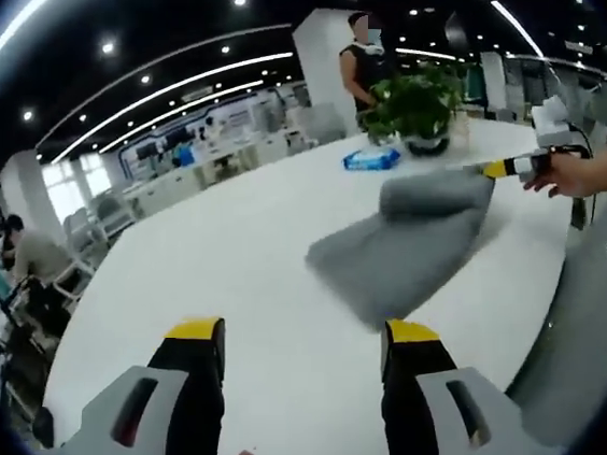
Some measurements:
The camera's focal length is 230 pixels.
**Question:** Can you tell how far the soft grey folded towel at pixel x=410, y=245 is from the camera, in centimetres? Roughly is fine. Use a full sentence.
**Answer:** The estimated depth of the soft grey folded towel at pixel x=410, y=245 from the camera is 31 cm.

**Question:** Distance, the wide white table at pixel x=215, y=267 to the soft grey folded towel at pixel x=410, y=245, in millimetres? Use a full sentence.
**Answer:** The 3D distance between the wide white table at pixel x=215, y=267 and the soft grey folded towel at pixel x=410, y=245 comes to 345 mm.

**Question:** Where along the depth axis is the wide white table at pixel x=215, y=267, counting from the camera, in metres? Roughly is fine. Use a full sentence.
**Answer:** Relative to the camera, the wide white table at pixel x=215, y=267 sits at a depth of 0.41 m.

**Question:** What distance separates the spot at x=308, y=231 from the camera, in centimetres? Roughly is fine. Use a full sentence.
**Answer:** Relative to the camera, the spot at x=308, y=231 sits at a depth of 44 cm.

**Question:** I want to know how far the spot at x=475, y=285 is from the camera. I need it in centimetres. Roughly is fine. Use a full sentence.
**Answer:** The range from the camera to the spot at x=475, y=285 is 21 cm.

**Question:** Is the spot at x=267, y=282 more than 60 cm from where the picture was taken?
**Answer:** No

